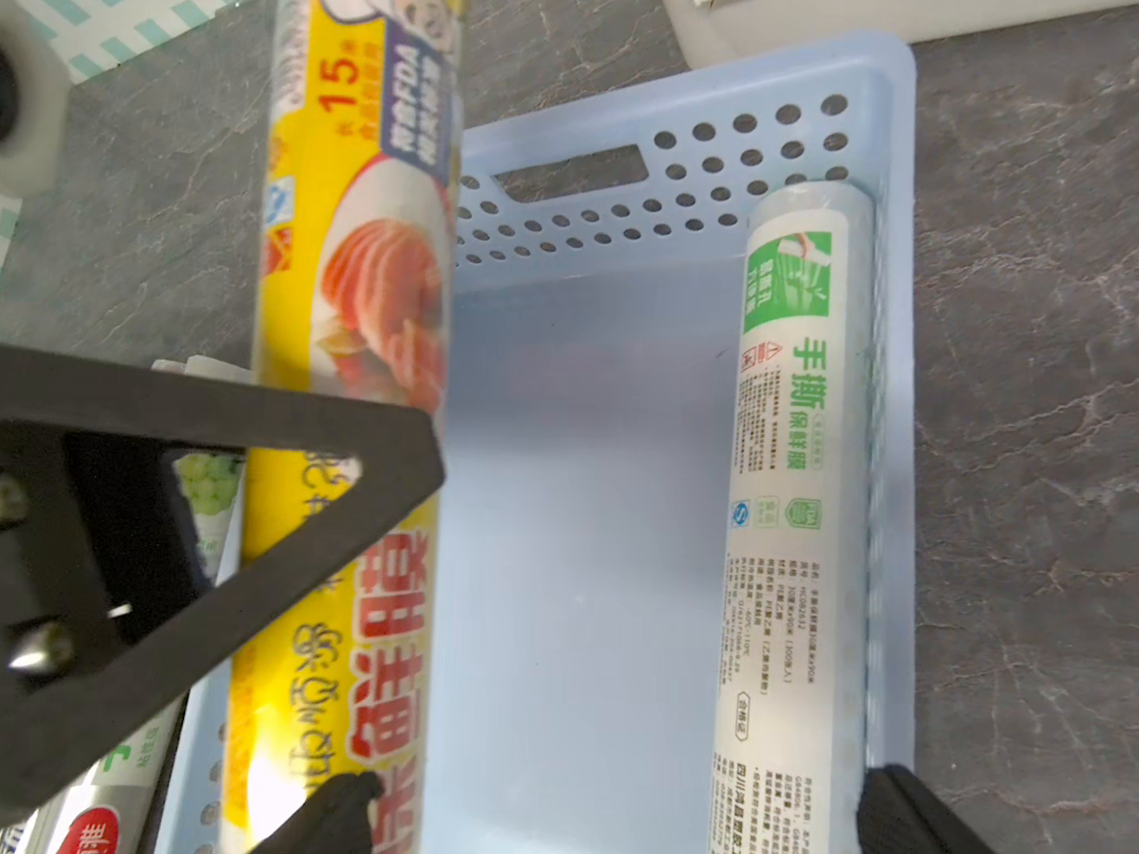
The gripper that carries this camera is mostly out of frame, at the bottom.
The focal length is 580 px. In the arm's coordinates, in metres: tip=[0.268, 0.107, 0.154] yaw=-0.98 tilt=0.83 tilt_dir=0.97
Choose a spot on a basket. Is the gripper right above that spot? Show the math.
Basket: at (602, 277)
Going straight down, the gripper lands at: (733, 749)
Error right in the image ≈ -0.062 m
Error up in the image ≈ 0.203 m
Image right, in the arm's axes = (cos(yaw), sin(yaw)) = (cos(-0.98), sin(-0.98)) = (0.557, -0.830)
Image up, in the arm's axes = (-sin(yaw), cos(yaw)) = (0.830, 0.557)
Move = error right × image right + error up × image up = -0.062 × (0.557, -0.830) + 0.203 × (0.830, 0.557) = (0.134, 0.165) m
New position = tip + move = (0.268, 0.107) + (0.134, 0.165) = (0.402, 0.272) m
Length of the move = √(0.134² + 0.165²) = 0.213 m
Lined up (within 0.02 m)? 0.213 ≥ 0.02, so no
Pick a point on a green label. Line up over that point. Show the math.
Green label: at (787, 284)
Going straight down, the gripper lands at: (733, 749)
Error right in the image ≈ 0.030 m
Error up in the image ≈ 0.147 m
Image right, in the arm's axes = (cos(yaw), sin(yaw)) = (cos(-0.98), sin(-0.98)) = (0.557, -0.830)
Image up, in the arm's axes = (-sin(yaw), cos(yaw)) = (0.830, 0.557)
Move = error right × image right + error up × image up = 0.030 × (0.557, -0.830) + 0.147 × (0.830, 0.557) = (0.139, 0.057) m
New position = tip + move = (0.268, 0.107) + (0.139, 0.057) = (0.407, 0.164) m
Length of the move = √(0.139² + 0.057²) = 0.150 m
Lined up to begin with (within 0.02 m)? 0.150 ≥ 0.02, so no
